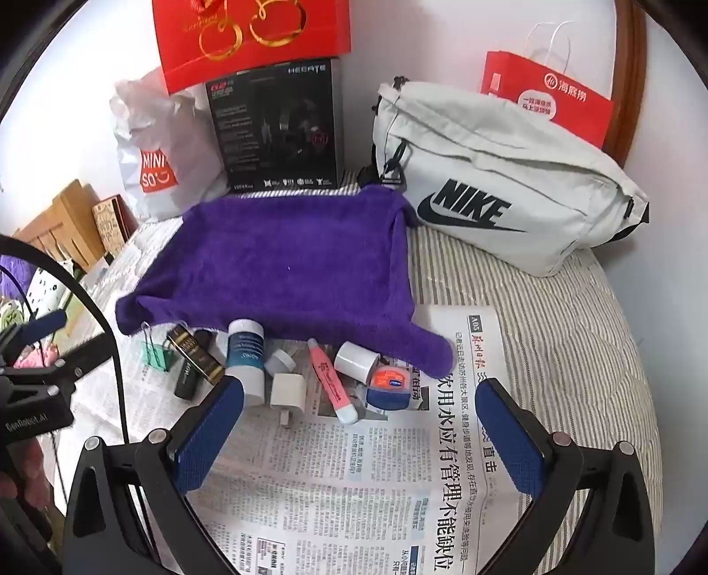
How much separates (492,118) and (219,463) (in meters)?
0.470

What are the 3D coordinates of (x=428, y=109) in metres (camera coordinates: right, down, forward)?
(0.083, -0.232, 0.265)

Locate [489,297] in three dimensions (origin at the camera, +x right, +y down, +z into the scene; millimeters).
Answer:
(150, -4, 290)

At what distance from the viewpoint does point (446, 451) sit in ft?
0.616

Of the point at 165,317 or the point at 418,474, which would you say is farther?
the point at 165,317

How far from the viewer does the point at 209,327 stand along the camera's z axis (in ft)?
0.853

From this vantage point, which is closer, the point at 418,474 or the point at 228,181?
the point at 418,474

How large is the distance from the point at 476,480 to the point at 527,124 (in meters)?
0.392

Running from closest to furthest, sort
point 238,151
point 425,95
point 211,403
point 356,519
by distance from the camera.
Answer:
point 211,403 → point 356,519 → point 425,95 → point 238,151

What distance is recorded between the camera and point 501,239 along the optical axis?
29.7cm

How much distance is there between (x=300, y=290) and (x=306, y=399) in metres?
0.121

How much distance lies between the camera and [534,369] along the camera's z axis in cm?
23.0

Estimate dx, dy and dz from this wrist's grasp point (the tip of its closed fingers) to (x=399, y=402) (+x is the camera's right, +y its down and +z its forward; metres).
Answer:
(0.031, 0.046, 0.079)

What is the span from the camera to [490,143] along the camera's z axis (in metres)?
0.268

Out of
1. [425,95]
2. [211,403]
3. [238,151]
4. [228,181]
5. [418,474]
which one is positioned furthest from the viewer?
[228,181]

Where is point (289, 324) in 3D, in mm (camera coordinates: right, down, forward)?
(-64, 22, 240)

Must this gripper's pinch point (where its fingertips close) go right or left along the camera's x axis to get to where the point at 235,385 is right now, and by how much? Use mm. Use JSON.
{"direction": "left", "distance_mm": 51}

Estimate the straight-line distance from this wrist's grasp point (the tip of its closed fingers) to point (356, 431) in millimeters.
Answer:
104

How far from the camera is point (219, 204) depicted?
0.369m

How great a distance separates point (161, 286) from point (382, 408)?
307 millimetres

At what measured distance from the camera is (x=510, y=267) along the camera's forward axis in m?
0.322

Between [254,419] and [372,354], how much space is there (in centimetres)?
11.9

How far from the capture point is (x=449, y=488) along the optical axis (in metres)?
0.164

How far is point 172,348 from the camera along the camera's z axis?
25.3 centimetres

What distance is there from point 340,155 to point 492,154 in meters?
0.257

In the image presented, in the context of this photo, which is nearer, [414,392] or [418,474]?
[418,474]

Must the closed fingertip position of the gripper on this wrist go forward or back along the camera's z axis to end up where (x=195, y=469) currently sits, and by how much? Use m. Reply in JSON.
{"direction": "back", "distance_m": 0.070}
